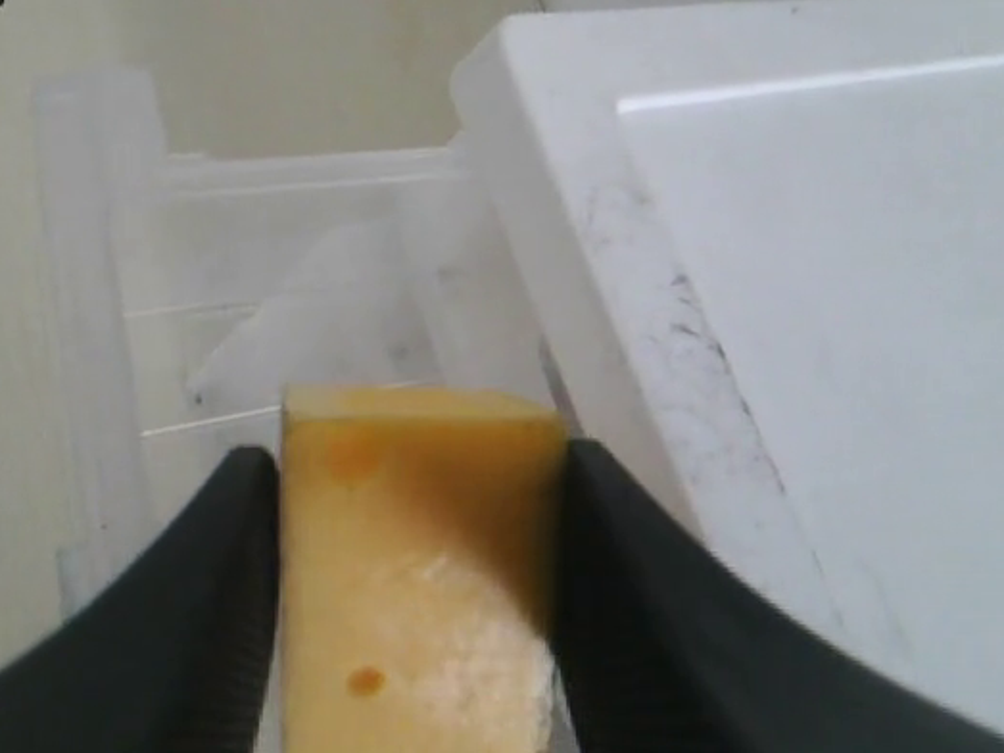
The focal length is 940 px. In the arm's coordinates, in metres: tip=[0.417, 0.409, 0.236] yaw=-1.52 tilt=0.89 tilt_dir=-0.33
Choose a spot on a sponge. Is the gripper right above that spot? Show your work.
Sponge: pixel (415, 588)
Spot straight below the gripper: (411, 509)
Offset right in the image ≈ -0.004 m
Offset up in the image ≈ -0.011 m
Image right, in the arm's axes = (cos(yaw), sin(yaw)) = (cos(-1.52), sin(-1.52)) = (0.051, -0.999)
Image up, in the arm's axes = (-sin(yaw), cos(yaw)) = (0.999, 0.051)
Move = offset right * image right + offset up * image up = -0.004 * (0.051, -0.999) + (-0.011) * (0.999, 0.051) = (-0.011, 0.003) m
New position = tip + move = (0.417, 0.409) + (-0.011, 0.003) = (0.406, 0.412) m
Distance to move = sqrt((-0.011)^2 + 0.003^2) = 0.011 m
Lined up (within 0.02 m)? 0.011 < 0.02, so yes
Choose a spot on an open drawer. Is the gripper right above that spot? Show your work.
Open drawer: pixel (286, 300)
Spot straight below the gripper: (411, 509)
Offset right in the image ≈ 0.055 m (measured parallel to the ground, though from here the point appears left of the landing spot)
Offset up in the image ≈ 0.127 m
Image right, in the arm's axes = (cos(yaw), sin(yaw)) = (cos(-1.52), sin(-1.52)) = (0.051, -0.999)
Image up, in the arm's axes = (-sin(yaw), cos(yaw)) = (0.999, 0.051)
Move = offset right * image right + offset up * image up = 0.055 * (0.051, -0.999) + 0.127 * (0.999, 0.051) = (0.130, -0.048) m
New position = tip + move = (0.417, 0.409) + (0.130, -0.048) = (0.547, 0.361) m
Distance to move = sqrt(0.130^2 + (-0.048)^2) = 0.139 m
Lined up (within 0.02 m)? 0.139 >= 0.02, so no
